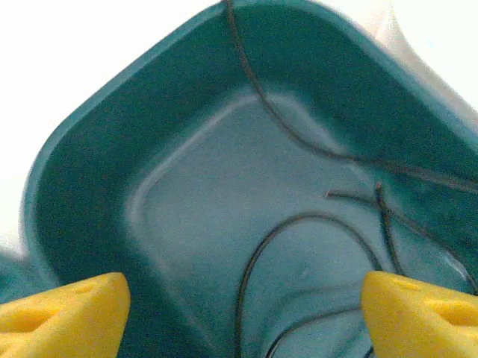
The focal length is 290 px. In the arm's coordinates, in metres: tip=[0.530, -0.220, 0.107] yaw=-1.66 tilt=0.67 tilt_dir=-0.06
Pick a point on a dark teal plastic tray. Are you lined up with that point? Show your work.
Dark teal plastic tray: pixel (97, 171)
Going straight down, the gripper lands at: (247, 269)
Offset right in the image ≈ -0.072 m
Offset up in the image ≈ 0.049 m
Image right, in the arm's axes = (cos(yaw), sin(yaw)) = (cos(-1.66), sin(-1.66)) = (-0.089, -0.996)
Image up, in the arm's axes = (-sin(yaw), cos(yaw)) = (0.996, -0.089)
Move = offset right * image right + offset up * image up = -0.072 * (-0.089, -0.996) + 0.049 * (0.996, -0.089) = (0.055, 0.067) m
New position = tip + move = (0.530, -0.220) + (0.055, 0.067) = (0.585, -0.153) m
Distance to move = sqrt(0.055^2 + 0.067^2) = 0.087 m
Lined up (within 0.02 m)? 0.087 >= 0.02, so no
